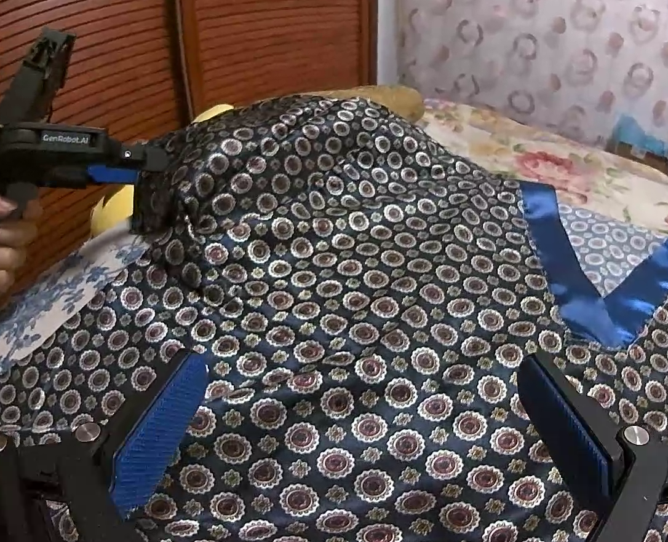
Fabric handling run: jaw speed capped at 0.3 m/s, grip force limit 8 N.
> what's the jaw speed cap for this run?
0.3 m/s
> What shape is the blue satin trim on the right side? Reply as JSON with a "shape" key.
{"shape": "V"}
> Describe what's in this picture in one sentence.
A dark, shiny patterned garment is spread over a bed, with a gripper's two jaws in the foreground and a second, hand-held gripper at its left edge.
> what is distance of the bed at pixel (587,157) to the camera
1025 mm.
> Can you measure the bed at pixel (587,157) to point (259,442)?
1323 mm.
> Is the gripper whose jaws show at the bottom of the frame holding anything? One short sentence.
No, its jaws are open with nothing gripped between them.
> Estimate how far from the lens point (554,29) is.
1364 mm.
